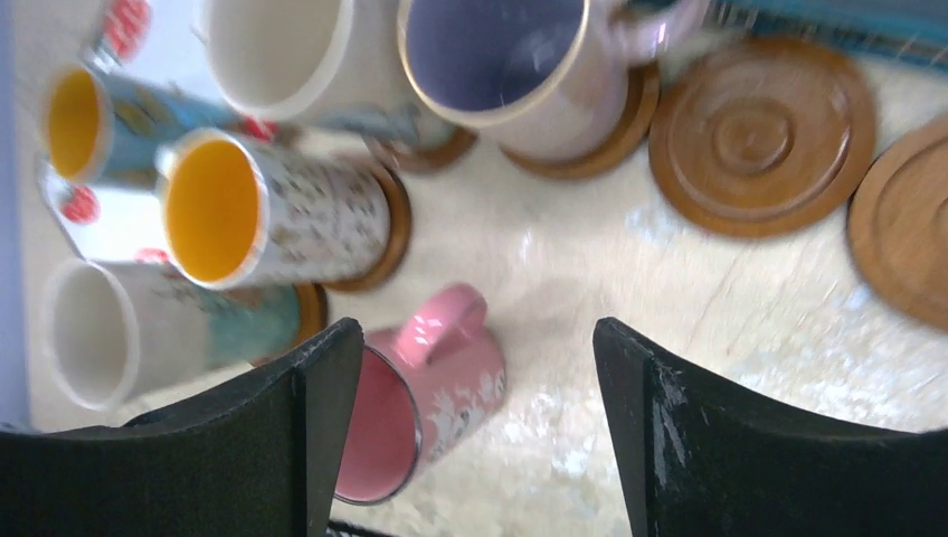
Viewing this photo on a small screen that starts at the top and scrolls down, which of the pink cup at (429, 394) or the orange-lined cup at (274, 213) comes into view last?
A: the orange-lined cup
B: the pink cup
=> B
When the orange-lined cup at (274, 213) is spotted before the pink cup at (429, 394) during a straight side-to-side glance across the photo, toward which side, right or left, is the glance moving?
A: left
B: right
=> B
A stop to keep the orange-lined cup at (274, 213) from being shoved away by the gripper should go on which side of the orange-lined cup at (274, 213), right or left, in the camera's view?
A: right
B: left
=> B
